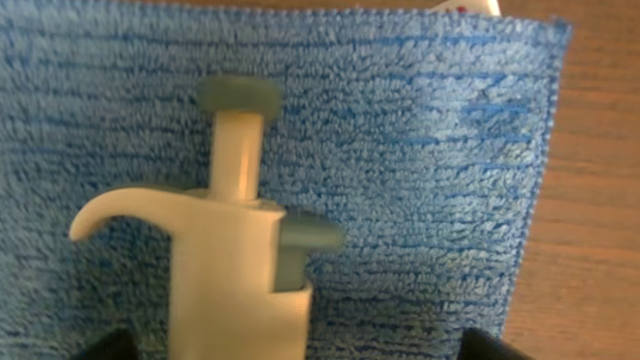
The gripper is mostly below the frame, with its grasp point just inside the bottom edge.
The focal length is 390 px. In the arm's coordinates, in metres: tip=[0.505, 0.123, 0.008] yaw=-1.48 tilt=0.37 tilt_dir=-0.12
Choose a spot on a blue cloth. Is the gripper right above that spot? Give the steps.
Blue cloth: at (427, 173)
Going straight down, the gripper lands at: (288, 352)
Error right in the image ~ 0.035 m
Error up in the image ~ 0.045 m
Image right, in the arm's axes = (cos(yaw), sin(yaw)) = (cos(-1.48), sin(-1.48)) = (0.091, -0.996)
Image up, in the arm's axes = (-sin(yaw), cos(yaw)) = (0.996, 0.091)
Move = error right * image right + error up * image up = 0.035 * (0.091, -0.996) + 0.045 * (0.996, 0.091) = (0.048, -0.031) m
Goal = tip + move = (0.505, 0.123) + (0.048, -0.031) = (0.553, 0.092) m
Distance to move = sqrt(0.048**2 + (-0.031)**2) = 0.057 m
Lined up (within 0.02 m)? 0.057 >= 0.02, so no
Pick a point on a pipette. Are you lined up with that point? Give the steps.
Pipette: at (236, 305)
Going straight down, the gripper lands at: (288, 352)
Error right in the image ~ -0.011 m
Error up in the image ~ 0.017 m
Image right, in the arm's axes = (cos(yaw), sin(yaw)) = (cos(-1.48), sin(-1.48)) = (0.091, -0.996)
Image up, in the arm's axes = (-sin(yaw), cos(yaw)) = (0.996, 0.091)
Move = error right * image right + error up * image up = -0.011 * (0.091, -0.996) + 0.017 * (0.996, 0.091) = (0.016, 0.013) m
Goal = tip + move = (0.505, 0.123) + (0.016, 0.013) = (0.521, 0.136) m
Distance to move = sqrt(0.016**2 + 0.013**2) = 0.021 m
Lined up (within 0.02 m)? 0.021 >= 0.02, so no
